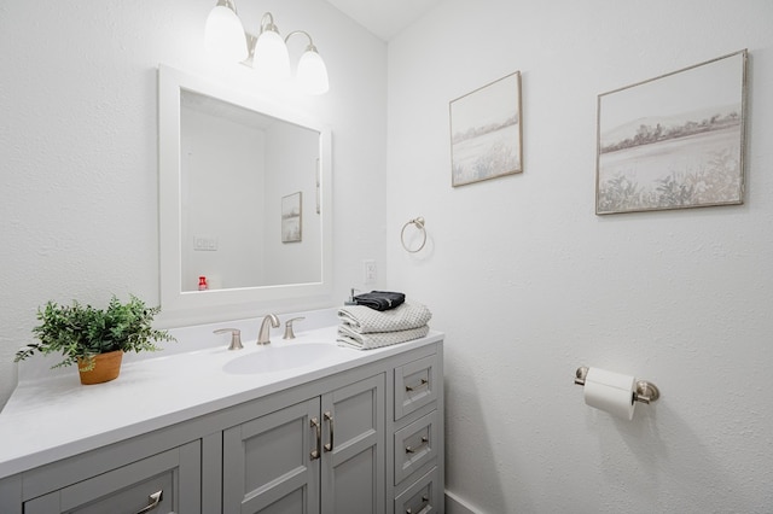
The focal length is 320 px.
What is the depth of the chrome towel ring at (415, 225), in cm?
161.6
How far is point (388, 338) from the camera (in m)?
1.174
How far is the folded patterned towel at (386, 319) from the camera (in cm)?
121.3
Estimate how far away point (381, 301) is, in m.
1.302
